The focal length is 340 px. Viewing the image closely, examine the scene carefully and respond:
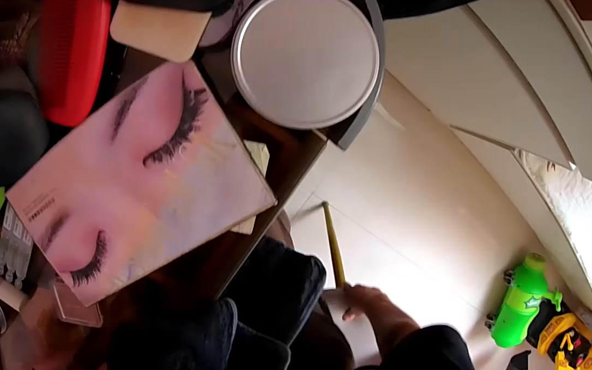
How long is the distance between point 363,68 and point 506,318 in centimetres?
153.3

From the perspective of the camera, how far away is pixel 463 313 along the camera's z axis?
1396 mm

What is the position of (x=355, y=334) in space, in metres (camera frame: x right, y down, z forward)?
(0.144, 0.346, 0.726)

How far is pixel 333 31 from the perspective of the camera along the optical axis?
0.171m

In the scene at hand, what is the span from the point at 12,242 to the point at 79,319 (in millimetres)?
91

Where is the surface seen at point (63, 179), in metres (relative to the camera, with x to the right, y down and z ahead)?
(-0.154, -0.006, 0.187)

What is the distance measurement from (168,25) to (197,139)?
71mm

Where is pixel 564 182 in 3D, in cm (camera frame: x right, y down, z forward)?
(69.9, -1.9, 66.6)

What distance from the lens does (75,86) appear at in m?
0.168

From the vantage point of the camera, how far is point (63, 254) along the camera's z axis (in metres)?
0.200

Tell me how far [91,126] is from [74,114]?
0.014 meters

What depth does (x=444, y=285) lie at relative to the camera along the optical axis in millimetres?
1346

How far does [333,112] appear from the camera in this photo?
0.625 ft

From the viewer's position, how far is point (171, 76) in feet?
0.593

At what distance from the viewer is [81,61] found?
0.164m

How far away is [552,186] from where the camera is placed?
0.664 meters
